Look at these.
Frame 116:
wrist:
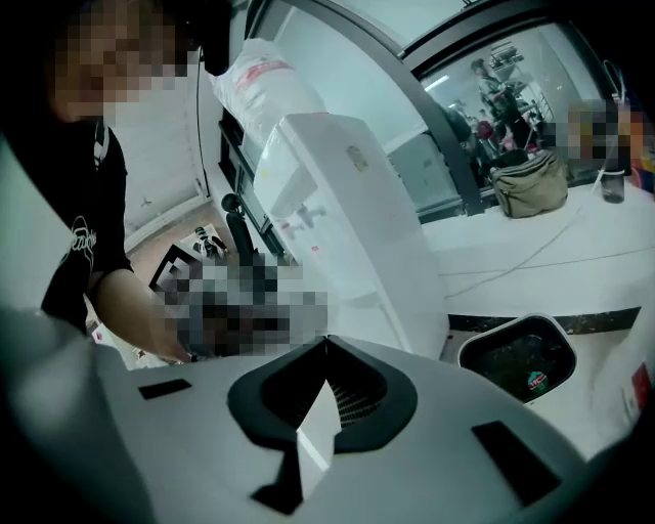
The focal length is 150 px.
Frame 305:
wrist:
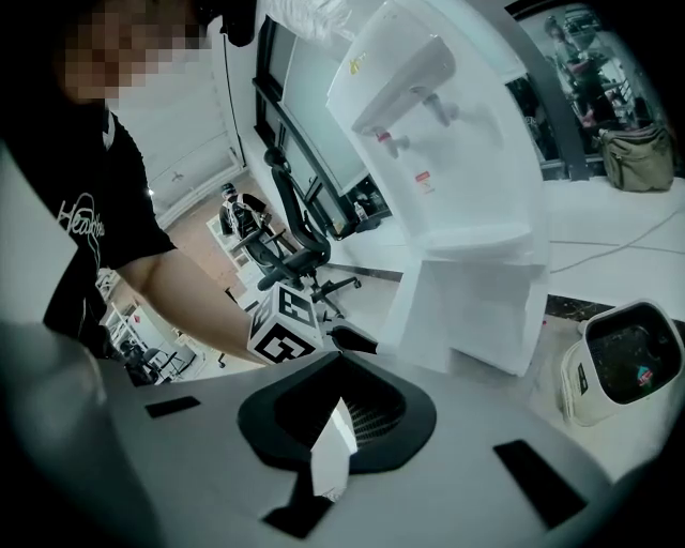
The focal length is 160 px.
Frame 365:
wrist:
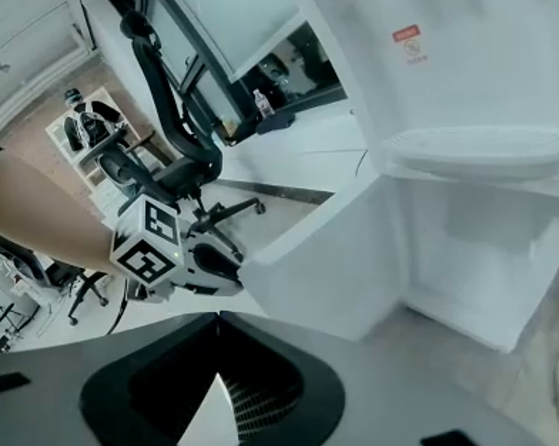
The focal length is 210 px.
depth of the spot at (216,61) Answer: It's about 122.6 cm away.
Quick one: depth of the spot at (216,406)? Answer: I'd estimate 52.1 cm.
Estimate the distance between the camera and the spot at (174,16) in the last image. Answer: Maybe 97.7 cm.
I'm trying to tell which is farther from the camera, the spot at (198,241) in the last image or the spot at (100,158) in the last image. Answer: That would be the spot at (100,158) in the last image.
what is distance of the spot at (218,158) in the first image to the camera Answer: The depth is 205.0 cm.
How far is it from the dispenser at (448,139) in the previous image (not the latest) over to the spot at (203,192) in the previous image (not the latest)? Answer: Around 380.9 cm.
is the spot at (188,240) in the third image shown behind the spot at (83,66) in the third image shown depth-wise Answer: no
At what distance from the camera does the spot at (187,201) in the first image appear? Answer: Roughly 238.2 cm.
